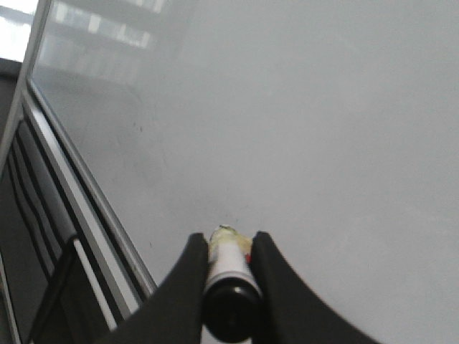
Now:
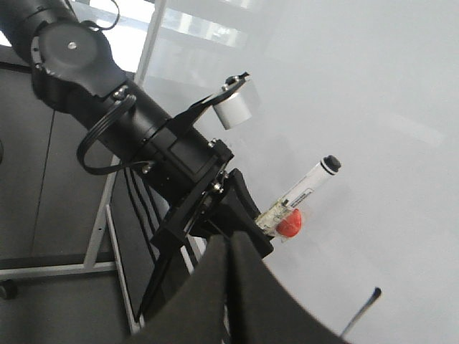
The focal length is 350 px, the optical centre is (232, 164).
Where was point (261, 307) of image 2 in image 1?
on the gripper
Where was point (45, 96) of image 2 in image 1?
moved
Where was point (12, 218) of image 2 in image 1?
out of view
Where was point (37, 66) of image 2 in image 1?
moved
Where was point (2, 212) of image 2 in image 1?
out of view
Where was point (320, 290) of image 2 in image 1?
hidden
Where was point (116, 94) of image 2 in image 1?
moved
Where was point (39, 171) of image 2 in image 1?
out of view
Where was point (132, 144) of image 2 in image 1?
moved
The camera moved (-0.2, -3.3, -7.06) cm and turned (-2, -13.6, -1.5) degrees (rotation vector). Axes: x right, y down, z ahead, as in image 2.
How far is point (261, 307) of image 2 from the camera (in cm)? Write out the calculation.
Match in image 1: it moves with the camera, so can't triangulate
Estimated depth: about 7.2 cm
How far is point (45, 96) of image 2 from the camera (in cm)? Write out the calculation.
Match in image 1: it moved, so can't triangulate
Estimated depth: about 28.4 cm
